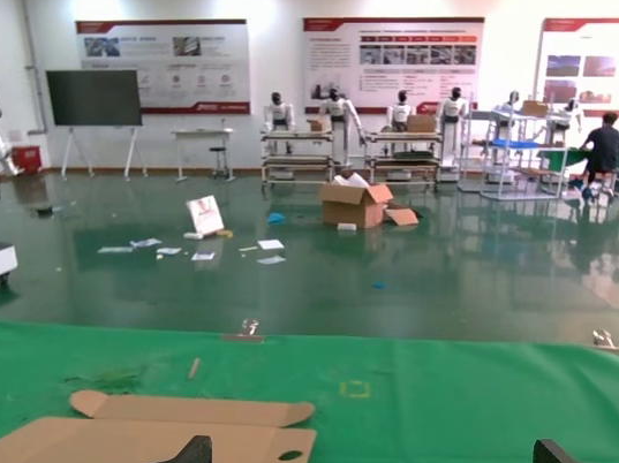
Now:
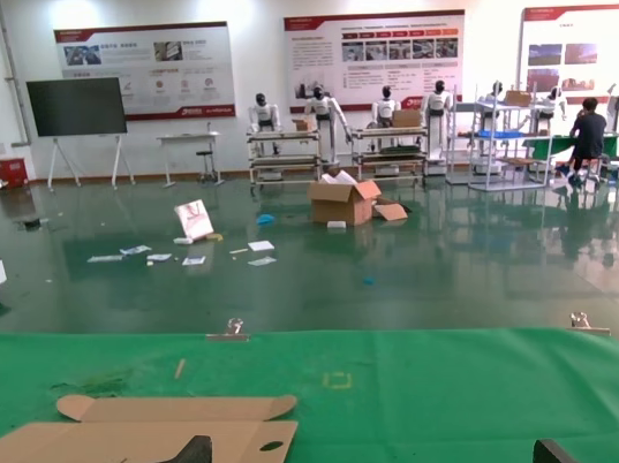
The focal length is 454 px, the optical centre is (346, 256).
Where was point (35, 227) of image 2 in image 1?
[47, 215]
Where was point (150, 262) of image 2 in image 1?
[160, 255]
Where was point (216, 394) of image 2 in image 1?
[231, 397]
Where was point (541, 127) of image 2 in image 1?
[556, 138]
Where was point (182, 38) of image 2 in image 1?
[201, 34]
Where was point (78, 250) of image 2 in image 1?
[89, 240]
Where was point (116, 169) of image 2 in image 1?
[130, 161]
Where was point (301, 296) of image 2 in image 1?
[309, 297]
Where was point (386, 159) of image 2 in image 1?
[399, 164]
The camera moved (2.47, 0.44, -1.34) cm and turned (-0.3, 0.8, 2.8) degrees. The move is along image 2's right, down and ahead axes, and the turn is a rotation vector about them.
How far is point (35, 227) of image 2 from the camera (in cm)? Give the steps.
Same point in image 1: (47, 215)
Lens distortion: small
Without the rotation = (47, 215) rotated by (0.3, -0.8, -2.8) degrees = (36, 227)
Disparity in x = 36 − 35 = 1 px, too small to triangulate
Depth by eye ≈ 482.9 cm
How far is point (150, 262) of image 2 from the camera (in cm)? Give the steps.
Same point in image 1: (160, 255)
Lens distortion: small
Without the rotation = (160, 255) rotated by (0.3, -0.8, -2.8) degrees = (153, 262)
Disparity in x = 153 − 150 = 3 px, too small to triangulate
Depth by eye ≈ 381.6 cm
